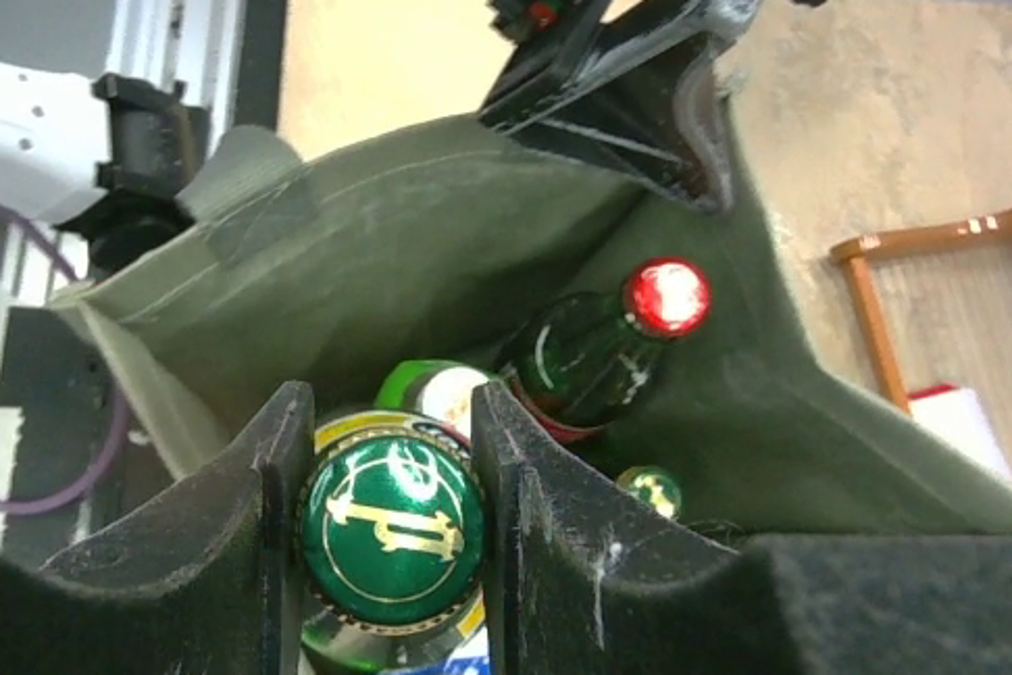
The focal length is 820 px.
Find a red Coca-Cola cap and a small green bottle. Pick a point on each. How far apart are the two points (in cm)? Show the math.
Red Coca-Cola cap: pixel (667, 288), depth: about 27.2 cm
Small green bottle: pixel (390, 528), depth: about 10.6 cm
Difference across the image: about 9.7 cm
Depth difference = 27.2 - 10.6 = 16.6 cm
Total distance = sqrt(difference across the image^2 + depth difference^2) = sqrt(9.7^2 + 16.6^2) = 19.2 cm
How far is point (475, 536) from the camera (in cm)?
11.0
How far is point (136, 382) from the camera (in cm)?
25.0
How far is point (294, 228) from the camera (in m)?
0.285
